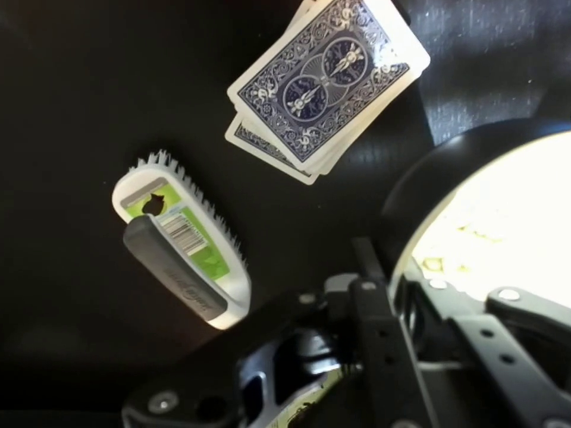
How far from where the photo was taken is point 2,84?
0.763 feet

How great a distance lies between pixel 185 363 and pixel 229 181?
18.5 cm

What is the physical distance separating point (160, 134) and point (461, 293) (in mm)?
192

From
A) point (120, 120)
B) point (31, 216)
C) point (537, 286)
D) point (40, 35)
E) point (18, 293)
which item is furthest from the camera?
point (18, 293)

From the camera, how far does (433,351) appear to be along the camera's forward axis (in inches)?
4.65

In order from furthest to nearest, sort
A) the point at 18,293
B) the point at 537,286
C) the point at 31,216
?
the point at 18,293
the point at 31,216
the point at 537,286

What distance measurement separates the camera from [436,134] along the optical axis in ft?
0.891

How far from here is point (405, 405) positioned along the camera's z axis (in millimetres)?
73

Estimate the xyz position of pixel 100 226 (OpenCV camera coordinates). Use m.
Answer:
(-0.117, 0.008, 0.280)

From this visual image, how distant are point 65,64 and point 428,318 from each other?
21.8 cm

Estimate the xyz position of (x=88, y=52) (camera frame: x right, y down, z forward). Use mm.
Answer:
(-101, -83, 229)

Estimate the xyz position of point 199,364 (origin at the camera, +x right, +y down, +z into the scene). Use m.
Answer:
(-0.018, 0.033, 0.095)

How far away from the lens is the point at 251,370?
0.313 ft

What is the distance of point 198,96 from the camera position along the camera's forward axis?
0.806 ft

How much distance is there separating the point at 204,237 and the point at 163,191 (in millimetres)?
36

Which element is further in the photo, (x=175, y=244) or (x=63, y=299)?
(x=63, y=299)

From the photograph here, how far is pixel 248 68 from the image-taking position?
0.240 metres

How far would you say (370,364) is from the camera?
86mm

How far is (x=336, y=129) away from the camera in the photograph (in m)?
0.249

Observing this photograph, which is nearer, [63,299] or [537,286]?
[537,286]

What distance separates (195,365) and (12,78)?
0.690ft

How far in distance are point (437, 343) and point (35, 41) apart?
0.233 meters
